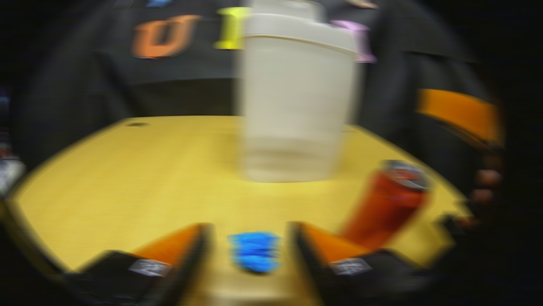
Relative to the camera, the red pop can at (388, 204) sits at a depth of 10.7 cm.
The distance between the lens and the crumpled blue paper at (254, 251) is 13.6 cm.
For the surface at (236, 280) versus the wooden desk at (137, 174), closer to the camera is the surface at (236, 280).
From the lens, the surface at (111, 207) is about 15.0 cm away.
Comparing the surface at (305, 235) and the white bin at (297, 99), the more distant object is the white bin at (297, 99).
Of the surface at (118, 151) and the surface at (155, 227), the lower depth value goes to the surface at (155, 227).
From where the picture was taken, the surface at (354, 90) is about 22.9 cm away.
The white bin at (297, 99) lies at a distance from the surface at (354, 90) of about 10.1 cm.
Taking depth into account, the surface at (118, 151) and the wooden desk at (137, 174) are 15.4 cm apart.
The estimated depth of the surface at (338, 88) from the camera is 22.0 cm.
